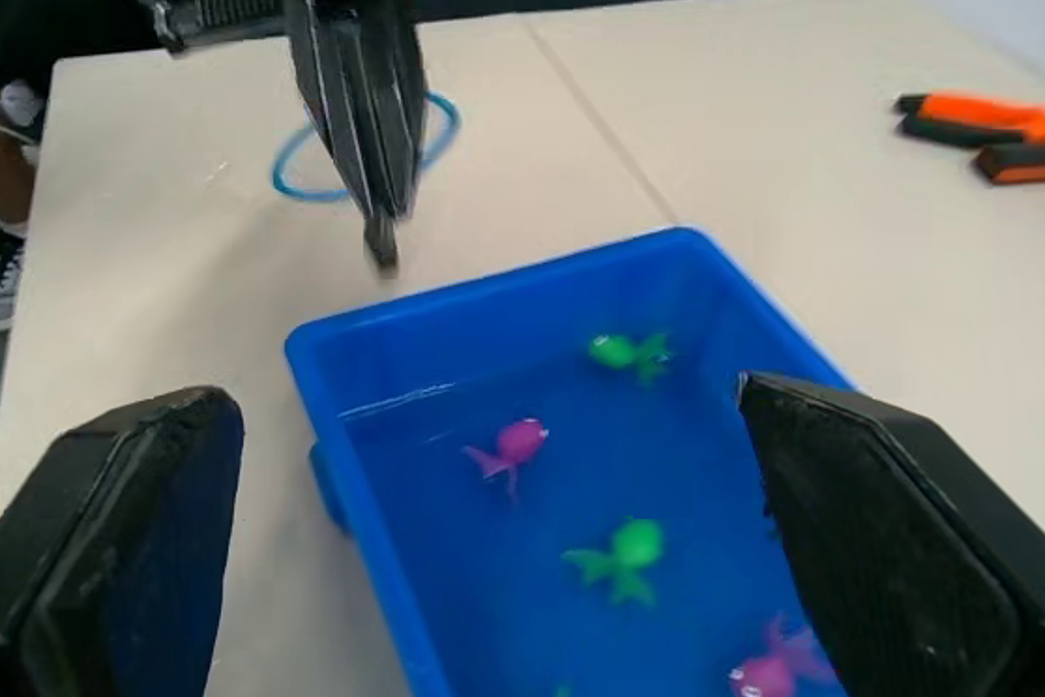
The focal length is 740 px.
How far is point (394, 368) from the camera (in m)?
0.318
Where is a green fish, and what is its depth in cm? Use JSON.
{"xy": [637, 546], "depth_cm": 29.4}
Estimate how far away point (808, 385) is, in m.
0.090
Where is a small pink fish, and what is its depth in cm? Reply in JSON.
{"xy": [521, 439], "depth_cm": 32.7}
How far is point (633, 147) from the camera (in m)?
0.558
